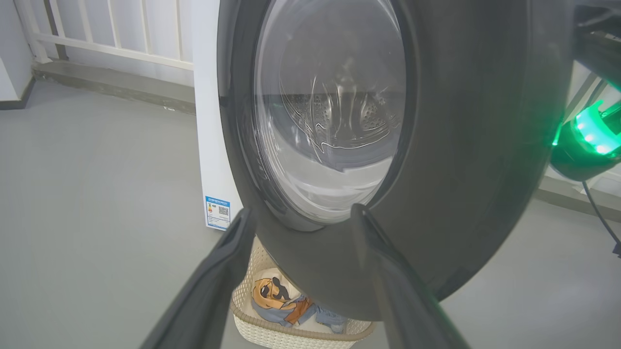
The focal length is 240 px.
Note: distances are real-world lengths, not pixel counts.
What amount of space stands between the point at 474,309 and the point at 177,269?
0.767m

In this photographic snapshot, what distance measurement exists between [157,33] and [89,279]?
1.130m

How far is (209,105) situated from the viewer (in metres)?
0.471

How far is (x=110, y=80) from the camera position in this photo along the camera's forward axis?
1.245 m

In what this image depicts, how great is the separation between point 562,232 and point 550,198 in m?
0.287

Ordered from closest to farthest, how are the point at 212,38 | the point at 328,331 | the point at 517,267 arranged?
the point at 212,38, the point at 328,331, the point at 517,267

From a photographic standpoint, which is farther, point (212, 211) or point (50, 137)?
point (50, 137)

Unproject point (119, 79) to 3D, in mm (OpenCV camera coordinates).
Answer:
(-1049, -499, 1280)

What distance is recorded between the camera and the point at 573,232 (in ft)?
3.388

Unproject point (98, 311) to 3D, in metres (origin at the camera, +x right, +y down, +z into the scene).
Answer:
(-0.416, 0.280, 0.451)

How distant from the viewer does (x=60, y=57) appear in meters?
1.291

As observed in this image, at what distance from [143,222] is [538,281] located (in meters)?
1.235

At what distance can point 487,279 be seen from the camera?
71.7cm

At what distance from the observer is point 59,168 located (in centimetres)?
75.6

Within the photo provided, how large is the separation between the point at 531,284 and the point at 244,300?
0.887 m

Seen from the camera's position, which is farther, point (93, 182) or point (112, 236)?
point (93, 182)

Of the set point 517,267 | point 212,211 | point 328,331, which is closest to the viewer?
point 328,331

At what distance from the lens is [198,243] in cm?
63.1

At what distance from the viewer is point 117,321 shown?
0.445 meters

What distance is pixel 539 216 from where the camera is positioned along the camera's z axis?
1096 millimetres

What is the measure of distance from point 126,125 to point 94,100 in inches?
14.82

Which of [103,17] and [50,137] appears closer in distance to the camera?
[50,137]

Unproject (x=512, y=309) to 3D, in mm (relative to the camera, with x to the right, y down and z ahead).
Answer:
(566, 392, 641)
